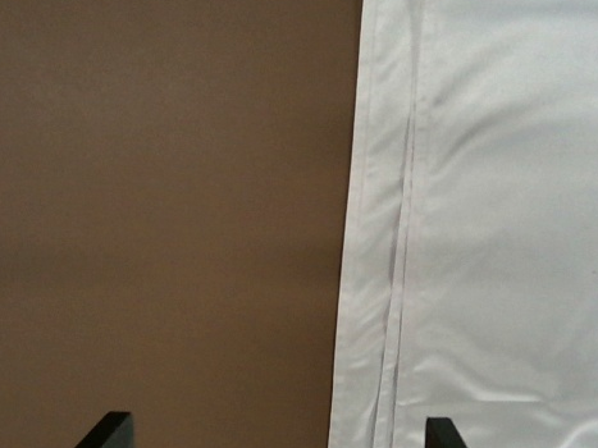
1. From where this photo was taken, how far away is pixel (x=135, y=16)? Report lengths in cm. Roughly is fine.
36 centimetres
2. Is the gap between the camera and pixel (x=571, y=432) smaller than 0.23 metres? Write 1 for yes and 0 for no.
0
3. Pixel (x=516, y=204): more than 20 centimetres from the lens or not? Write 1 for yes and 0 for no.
1
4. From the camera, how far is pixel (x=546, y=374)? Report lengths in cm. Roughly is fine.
42 centimetres
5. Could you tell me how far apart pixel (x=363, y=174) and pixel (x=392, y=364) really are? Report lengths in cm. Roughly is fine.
16 centimetres
